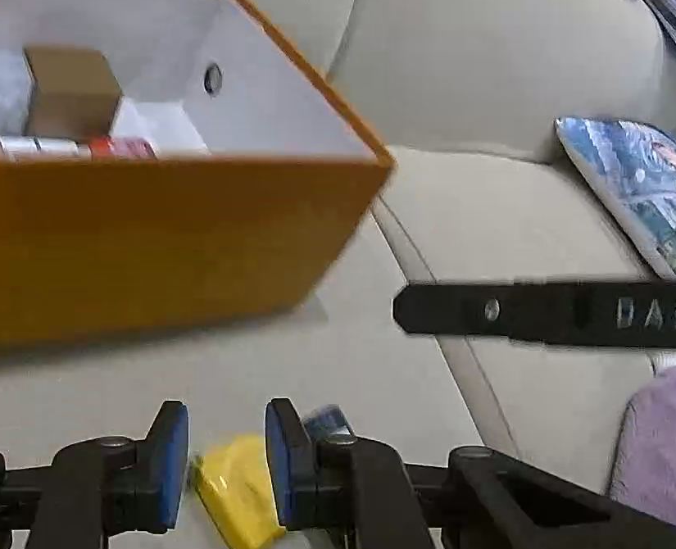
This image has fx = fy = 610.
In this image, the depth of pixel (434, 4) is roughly 55.6 cm.
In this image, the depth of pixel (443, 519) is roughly 9.6 cm.
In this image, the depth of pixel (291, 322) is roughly 37.0 cm.
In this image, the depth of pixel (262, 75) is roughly 38.7 cm.
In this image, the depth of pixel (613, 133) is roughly 78.3 cm.
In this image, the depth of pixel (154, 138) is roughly 42.1 cm.
